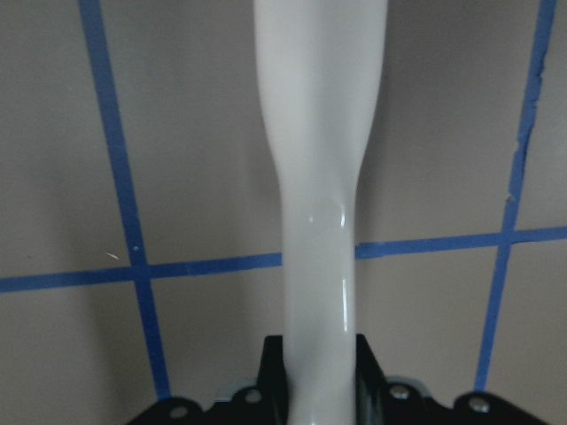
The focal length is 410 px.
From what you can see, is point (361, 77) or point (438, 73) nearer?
point (361, 77)

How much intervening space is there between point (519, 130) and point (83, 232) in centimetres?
26.8

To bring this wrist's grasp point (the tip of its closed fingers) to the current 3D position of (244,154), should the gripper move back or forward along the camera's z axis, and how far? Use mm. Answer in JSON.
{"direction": "forward", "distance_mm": 74}

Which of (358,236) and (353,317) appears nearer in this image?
(353,317)

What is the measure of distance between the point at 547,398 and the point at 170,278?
0.32m

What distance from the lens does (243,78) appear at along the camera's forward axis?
8.63 inches

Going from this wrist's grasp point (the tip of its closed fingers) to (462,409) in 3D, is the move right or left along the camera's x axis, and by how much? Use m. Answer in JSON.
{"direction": "right", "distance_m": 0.034}

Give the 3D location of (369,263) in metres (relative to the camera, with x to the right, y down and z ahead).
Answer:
(0.053, 0.035, 0.270)

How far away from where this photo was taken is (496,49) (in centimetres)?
22.9

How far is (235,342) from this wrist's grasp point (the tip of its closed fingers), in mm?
132

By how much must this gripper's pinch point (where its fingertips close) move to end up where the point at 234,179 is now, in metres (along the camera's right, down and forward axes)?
(-0.043, -0.078, 0.079)

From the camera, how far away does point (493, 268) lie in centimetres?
28.4

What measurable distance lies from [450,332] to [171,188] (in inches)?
8.72

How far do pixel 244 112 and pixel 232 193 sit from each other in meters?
0.05

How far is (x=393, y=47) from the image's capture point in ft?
0.73

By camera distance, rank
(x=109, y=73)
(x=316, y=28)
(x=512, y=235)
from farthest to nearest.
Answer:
(x=512, y=235) > (x=109, y=73) > (x=316, y=28)

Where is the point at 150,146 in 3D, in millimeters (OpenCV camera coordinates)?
(-76, -35, 226)

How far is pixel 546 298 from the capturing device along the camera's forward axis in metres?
0.30

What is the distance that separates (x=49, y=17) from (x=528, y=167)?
0.929 feet

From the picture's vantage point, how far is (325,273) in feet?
0.40

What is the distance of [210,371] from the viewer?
0.29 meters

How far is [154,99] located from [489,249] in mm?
232

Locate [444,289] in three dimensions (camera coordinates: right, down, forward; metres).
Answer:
(0.108, 0.055, 0.285)

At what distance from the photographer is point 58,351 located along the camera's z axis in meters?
0.26

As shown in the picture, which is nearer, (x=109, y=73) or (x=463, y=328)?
(x=109, y=73)

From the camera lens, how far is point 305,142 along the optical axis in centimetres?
11.9

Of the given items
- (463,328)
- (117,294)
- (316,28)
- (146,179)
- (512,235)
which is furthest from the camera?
(463,328)
